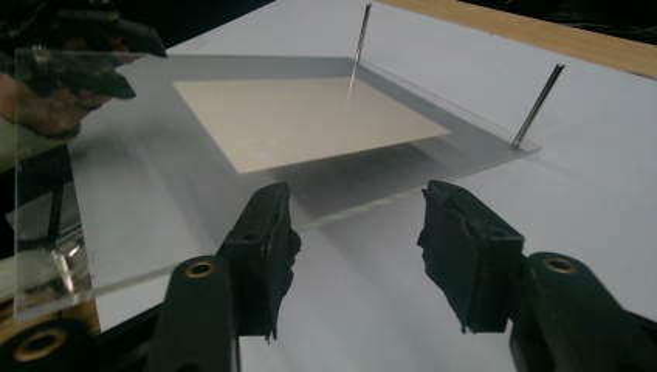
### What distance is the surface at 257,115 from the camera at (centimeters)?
24.0 cm

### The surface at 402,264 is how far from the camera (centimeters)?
23.6 cm

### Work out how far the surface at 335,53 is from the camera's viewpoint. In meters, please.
0.452 m

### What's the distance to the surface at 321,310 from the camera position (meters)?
0.224 m

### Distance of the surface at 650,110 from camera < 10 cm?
No

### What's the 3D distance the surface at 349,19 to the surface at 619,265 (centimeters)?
45.8 cm

